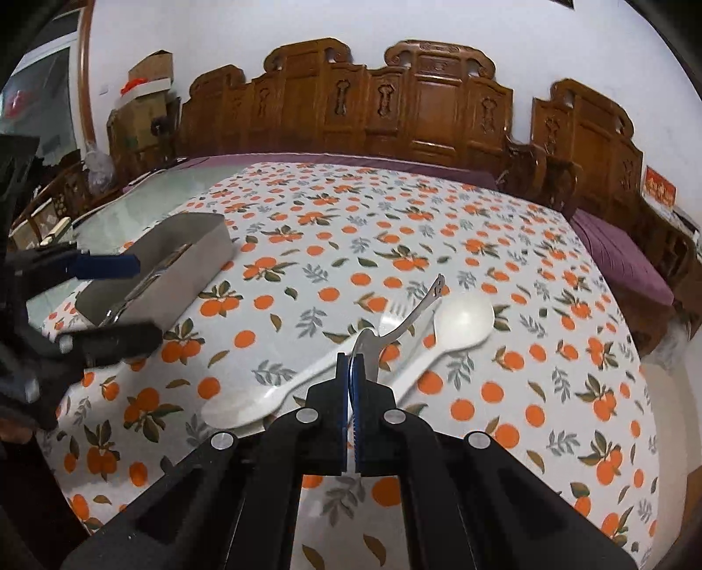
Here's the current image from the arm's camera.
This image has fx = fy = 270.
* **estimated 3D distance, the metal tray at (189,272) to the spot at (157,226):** 13.3 cm
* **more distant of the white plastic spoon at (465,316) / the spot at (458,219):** the spot at (458,219)
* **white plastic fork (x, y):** (272,395)
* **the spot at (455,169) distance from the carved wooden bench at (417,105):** 35.1 cm
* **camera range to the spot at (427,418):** 17.5 cm
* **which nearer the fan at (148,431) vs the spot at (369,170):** fan not visible
